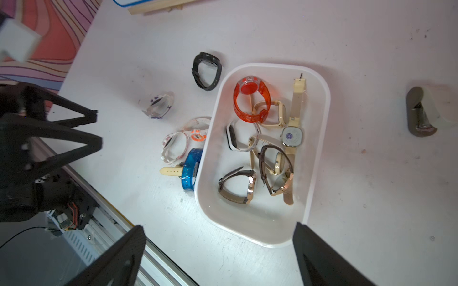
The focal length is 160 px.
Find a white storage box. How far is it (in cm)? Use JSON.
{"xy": [263, 222], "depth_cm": 27.0}
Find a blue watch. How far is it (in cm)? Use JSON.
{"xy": [193, 159], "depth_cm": 27.9}
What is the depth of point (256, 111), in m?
0.309
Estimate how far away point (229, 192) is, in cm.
30.3
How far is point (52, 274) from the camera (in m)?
0.386
